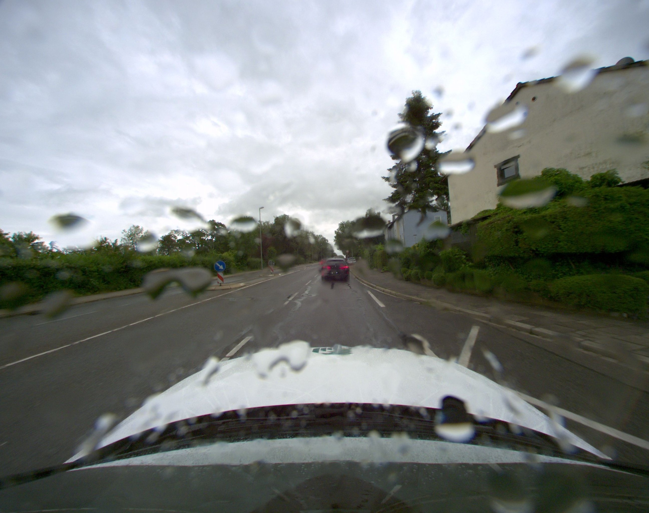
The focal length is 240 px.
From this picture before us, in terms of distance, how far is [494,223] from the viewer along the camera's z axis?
7650 millimetres

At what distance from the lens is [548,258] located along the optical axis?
6933mm

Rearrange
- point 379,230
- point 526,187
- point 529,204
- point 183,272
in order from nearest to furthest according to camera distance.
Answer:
point 529,204, point 526,187, point 183,272, point 379,230

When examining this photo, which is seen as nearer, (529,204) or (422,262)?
(529,204)

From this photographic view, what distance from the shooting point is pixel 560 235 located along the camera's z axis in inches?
238

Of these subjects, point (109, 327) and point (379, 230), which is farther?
point (379, 230)

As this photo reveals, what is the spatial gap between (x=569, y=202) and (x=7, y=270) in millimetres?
20078

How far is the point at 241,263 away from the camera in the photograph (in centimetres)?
3599

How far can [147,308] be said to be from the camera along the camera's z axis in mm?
8326

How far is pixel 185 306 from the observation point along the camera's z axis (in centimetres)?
801

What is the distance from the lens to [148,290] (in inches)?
586

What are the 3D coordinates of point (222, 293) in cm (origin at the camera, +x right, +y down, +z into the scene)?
(-493, 174, 1120)

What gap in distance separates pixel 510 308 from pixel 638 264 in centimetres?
385

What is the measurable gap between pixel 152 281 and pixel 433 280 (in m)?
19.0

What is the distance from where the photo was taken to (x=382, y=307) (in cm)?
715

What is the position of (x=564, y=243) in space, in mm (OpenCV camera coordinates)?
(5771, -288, 5957)

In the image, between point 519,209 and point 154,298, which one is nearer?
point 519,209

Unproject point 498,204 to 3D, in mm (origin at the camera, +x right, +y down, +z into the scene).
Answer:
(6266, -1840, 9005)

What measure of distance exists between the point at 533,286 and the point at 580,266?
3.58 feet

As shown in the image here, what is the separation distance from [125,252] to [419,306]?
1803 centimetres

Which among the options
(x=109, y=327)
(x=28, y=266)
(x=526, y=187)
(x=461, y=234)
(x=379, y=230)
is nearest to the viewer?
(x=109, y=327)

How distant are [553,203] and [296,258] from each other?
239ft

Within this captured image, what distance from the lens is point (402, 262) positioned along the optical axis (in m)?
14.4
